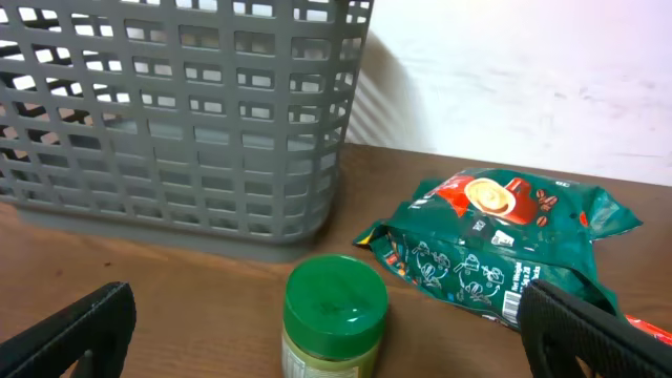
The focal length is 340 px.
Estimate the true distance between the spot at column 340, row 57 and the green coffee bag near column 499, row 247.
about 19.8 centimetres
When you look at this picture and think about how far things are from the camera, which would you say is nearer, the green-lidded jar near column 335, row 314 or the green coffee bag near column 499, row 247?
the green-lidded jar
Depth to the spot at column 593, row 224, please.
about 33.0 centimetres
